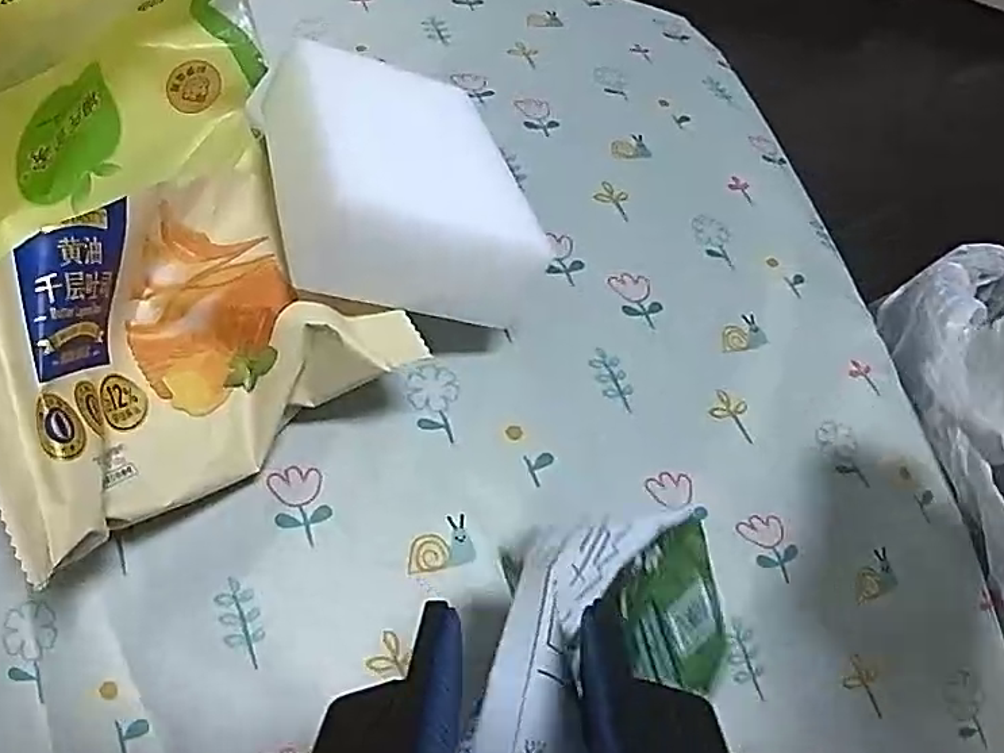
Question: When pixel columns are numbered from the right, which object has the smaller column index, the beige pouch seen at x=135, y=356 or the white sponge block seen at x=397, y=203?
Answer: The white sponge block.

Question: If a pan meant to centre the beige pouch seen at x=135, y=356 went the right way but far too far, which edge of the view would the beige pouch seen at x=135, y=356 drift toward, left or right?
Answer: Right.

